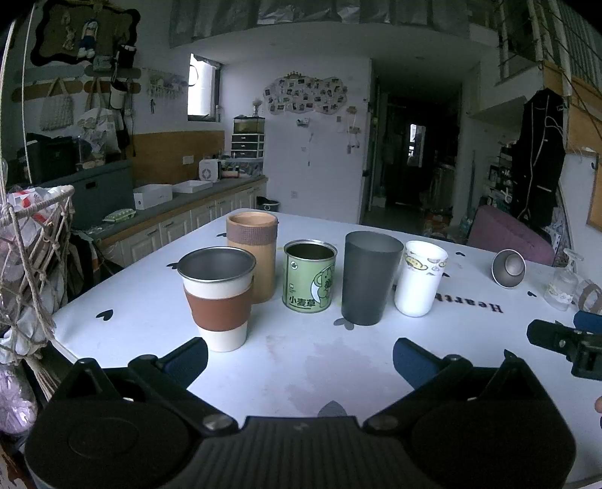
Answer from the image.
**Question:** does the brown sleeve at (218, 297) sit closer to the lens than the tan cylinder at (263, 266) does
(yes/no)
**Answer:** yes

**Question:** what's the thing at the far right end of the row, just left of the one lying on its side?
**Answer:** It's a white cup with a yellowish pattern near the rim.

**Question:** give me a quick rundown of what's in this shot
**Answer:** Several cups and a green tin sit on a white table in a home interior, with black gripper jaws in the foreground and a counter and hallway behind.

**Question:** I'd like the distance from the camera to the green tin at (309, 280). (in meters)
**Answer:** Around 0.37 metres.

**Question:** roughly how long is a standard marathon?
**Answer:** A marathon is about 42.2 km long.

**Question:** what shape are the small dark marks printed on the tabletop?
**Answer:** Heart-shaped

